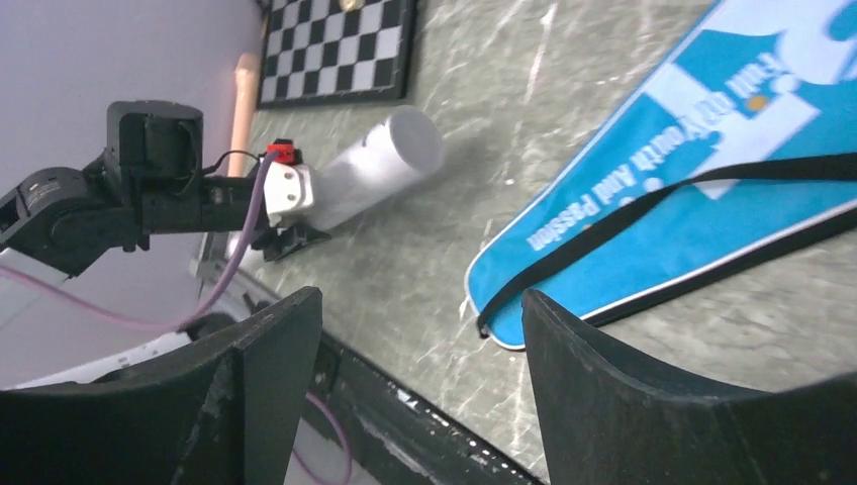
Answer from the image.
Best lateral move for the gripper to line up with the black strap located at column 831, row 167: right.
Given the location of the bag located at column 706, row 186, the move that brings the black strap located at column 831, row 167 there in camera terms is 5.2 centimetres to the left, 0.7 centimetres down and 4.7 centimetres forward.
